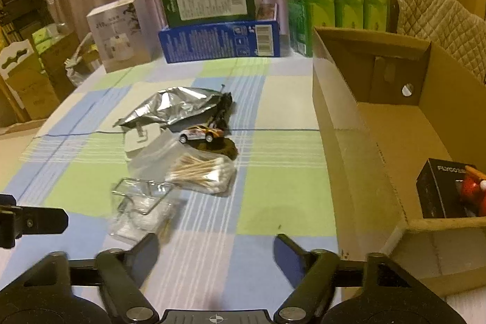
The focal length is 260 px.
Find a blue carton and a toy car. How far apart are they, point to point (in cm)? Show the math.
Blue carton: at (256, 37), depth ≈ 51.3 cm
Toy car: at (198, 132), depth ≈ 34.6 cm
Gap in the image plane ≈ 27.0 cm
Depth gap = 51.3 - 34.6 = 16.7 cm
Straight-line distance = sqrt(gap in the image plane^2 + depth gap^2) = sqrt(27.0^2 + 16.7^2) = 31.7 cm
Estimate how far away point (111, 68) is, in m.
0.635
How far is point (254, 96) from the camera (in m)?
0.434
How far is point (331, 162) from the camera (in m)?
0.269
